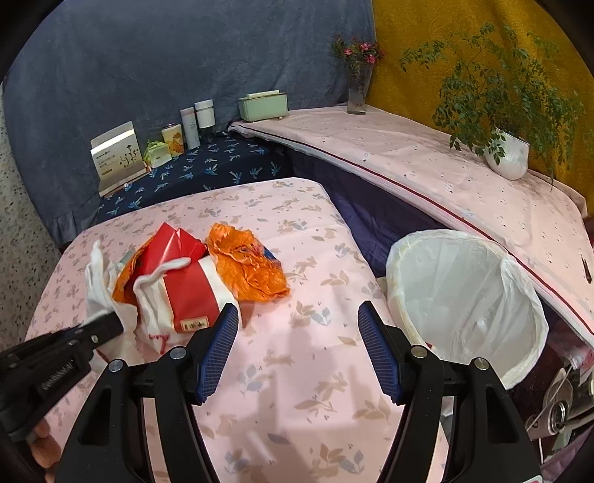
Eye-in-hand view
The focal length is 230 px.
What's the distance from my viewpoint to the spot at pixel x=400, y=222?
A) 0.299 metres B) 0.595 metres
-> B
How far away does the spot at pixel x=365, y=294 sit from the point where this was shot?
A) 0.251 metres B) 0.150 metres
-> A
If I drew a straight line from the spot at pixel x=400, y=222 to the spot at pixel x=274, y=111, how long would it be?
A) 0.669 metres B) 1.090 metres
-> A
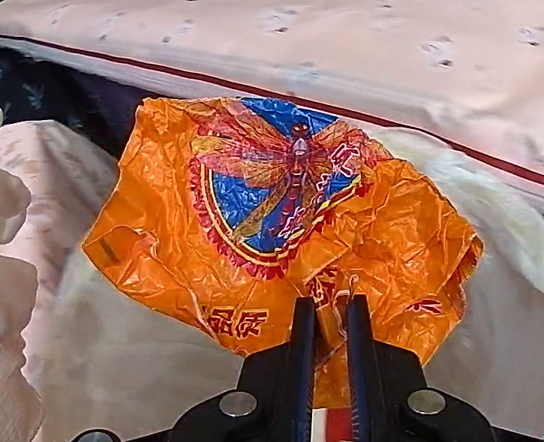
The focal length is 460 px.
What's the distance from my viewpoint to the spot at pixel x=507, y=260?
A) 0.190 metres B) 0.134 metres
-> A
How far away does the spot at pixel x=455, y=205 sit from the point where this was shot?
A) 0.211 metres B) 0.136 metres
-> A
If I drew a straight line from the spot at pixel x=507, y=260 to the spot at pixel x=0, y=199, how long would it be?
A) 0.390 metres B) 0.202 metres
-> B
